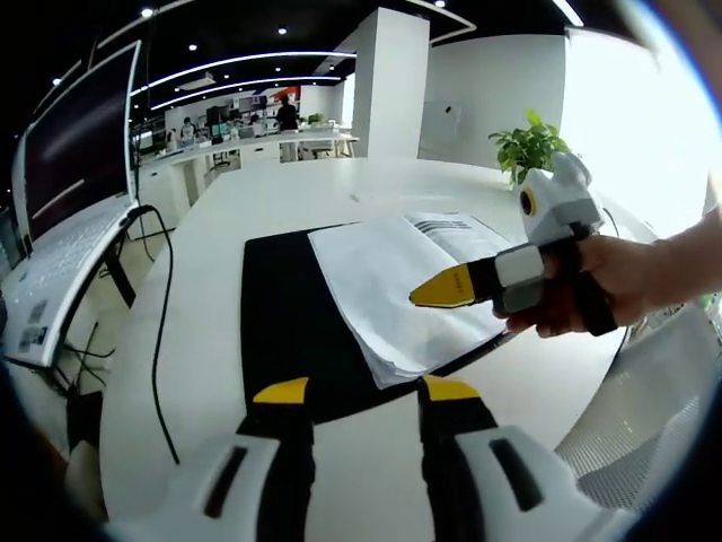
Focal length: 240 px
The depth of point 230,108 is 3862 millimeters.
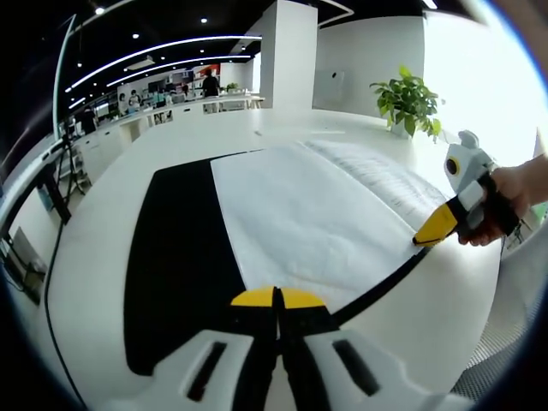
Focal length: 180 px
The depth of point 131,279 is 112 millimeters.
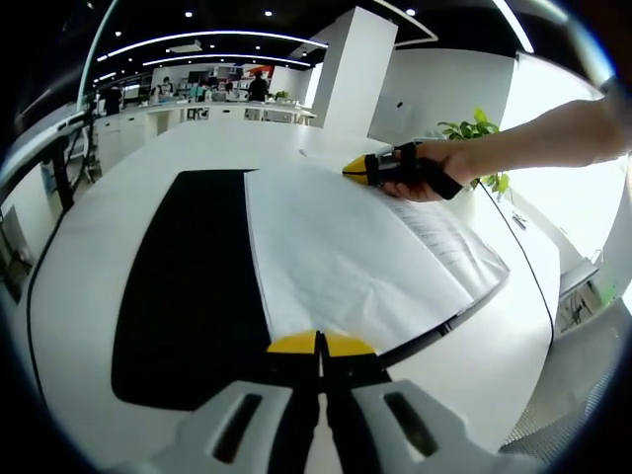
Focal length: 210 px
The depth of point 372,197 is 296 millimeters.
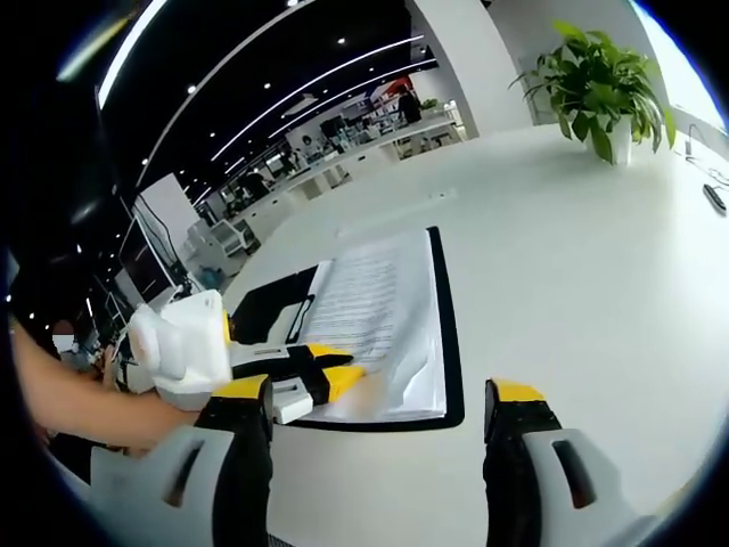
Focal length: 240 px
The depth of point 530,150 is 519 millimeters.
